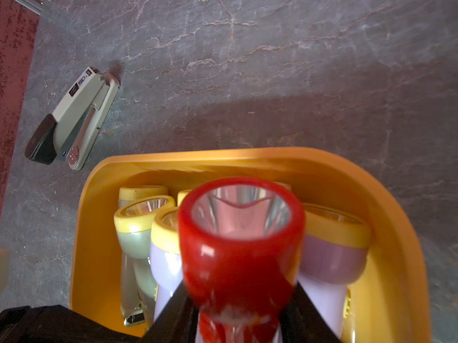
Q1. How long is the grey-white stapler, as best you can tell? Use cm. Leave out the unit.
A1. 13.9

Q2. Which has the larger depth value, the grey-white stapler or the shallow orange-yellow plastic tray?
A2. grey-white stapler

